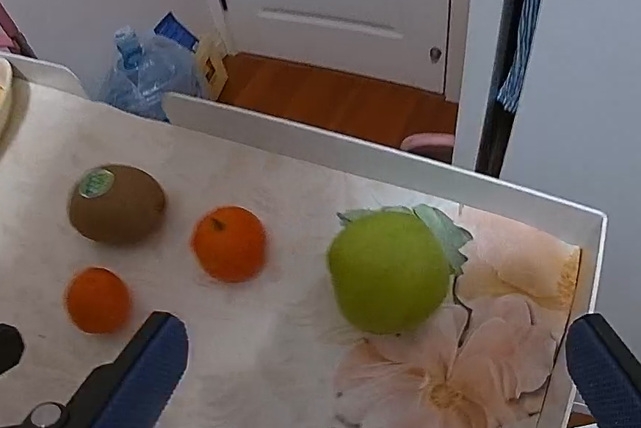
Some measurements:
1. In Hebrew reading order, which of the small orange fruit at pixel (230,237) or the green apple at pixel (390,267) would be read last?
the small orange fruit
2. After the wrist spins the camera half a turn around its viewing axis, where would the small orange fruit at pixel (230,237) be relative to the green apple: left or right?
right
